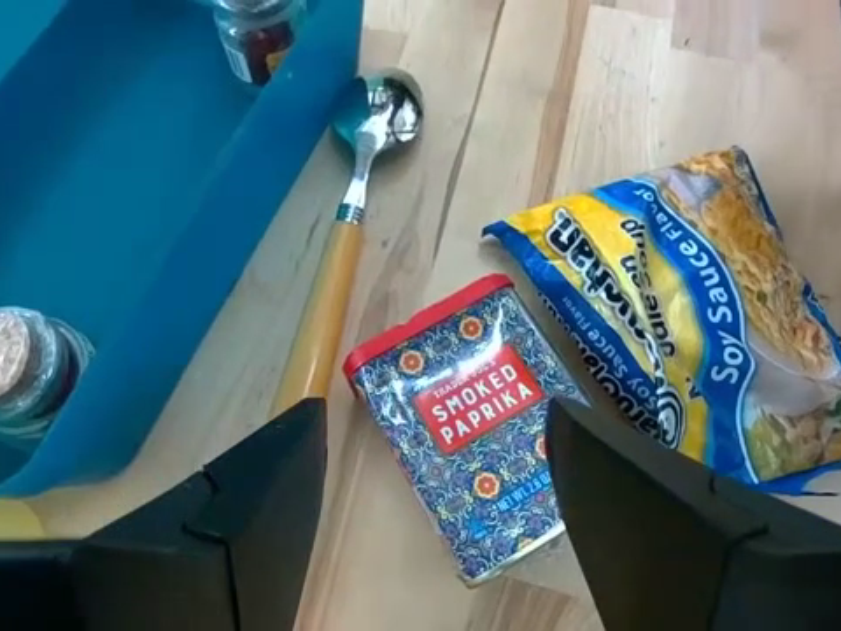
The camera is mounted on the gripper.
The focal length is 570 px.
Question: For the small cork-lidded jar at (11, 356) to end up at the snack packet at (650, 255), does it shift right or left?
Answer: right

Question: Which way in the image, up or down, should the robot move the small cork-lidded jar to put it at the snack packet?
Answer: up

